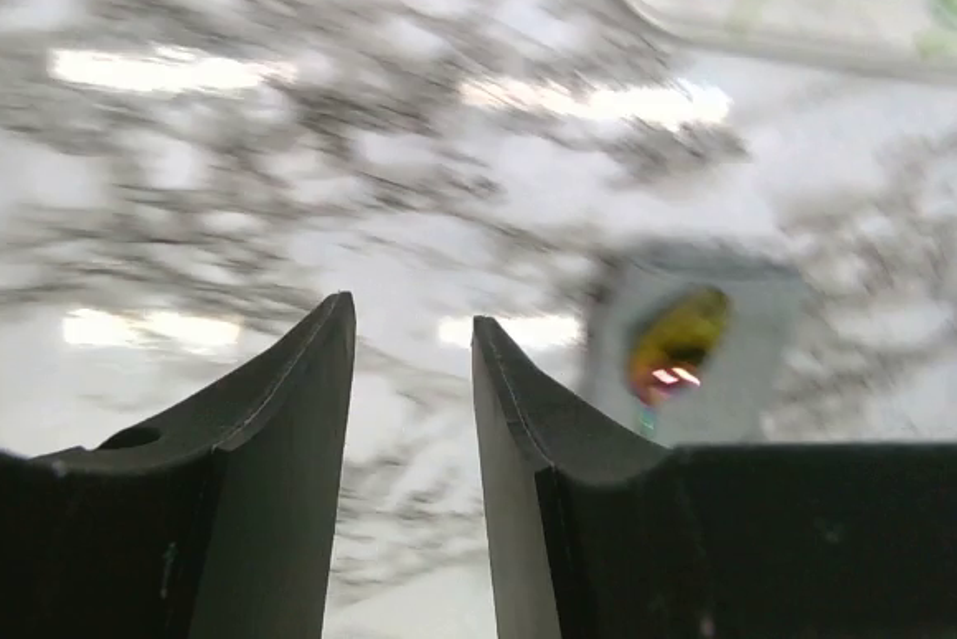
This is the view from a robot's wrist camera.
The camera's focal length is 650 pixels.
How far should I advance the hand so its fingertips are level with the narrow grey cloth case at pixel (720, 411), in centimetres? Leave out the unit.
5.5
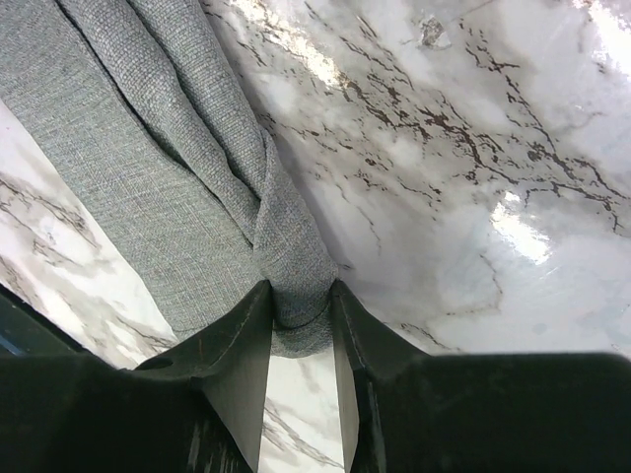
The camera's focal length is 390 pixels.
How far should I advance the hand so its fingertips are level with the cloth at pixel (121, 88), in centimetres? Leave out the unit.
3.3
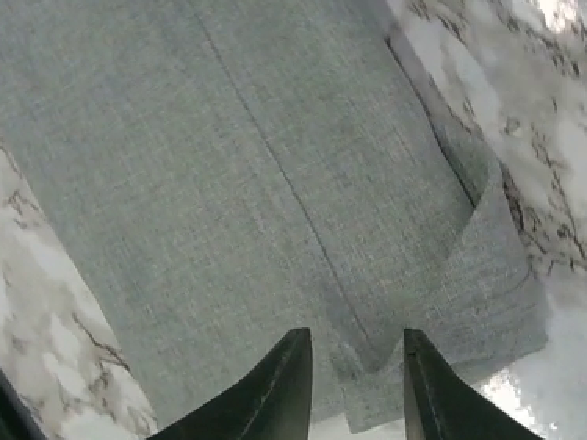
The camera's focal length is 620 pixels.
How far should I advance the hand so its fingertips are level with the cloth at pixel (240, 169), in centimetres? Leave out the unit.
10.4
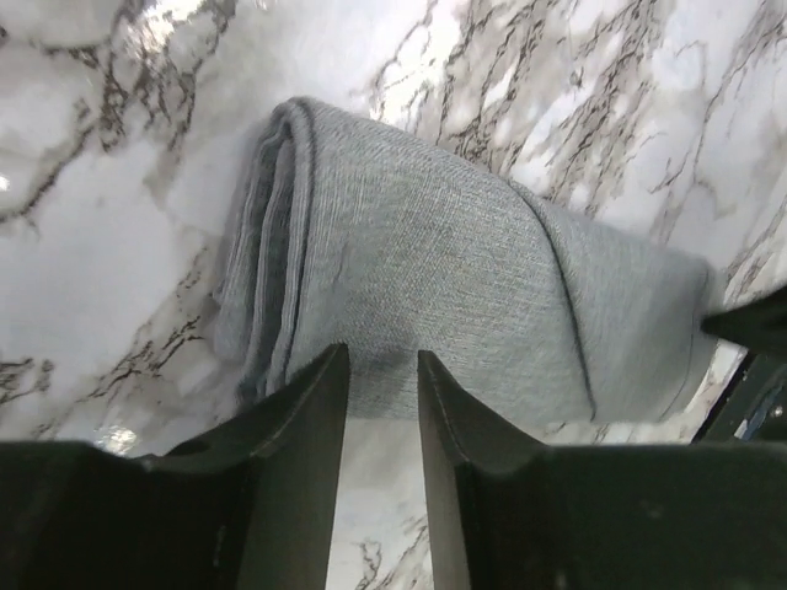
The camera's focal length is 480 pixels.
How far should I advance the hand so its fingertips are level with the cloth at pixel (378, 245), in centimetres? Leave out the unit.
2.0
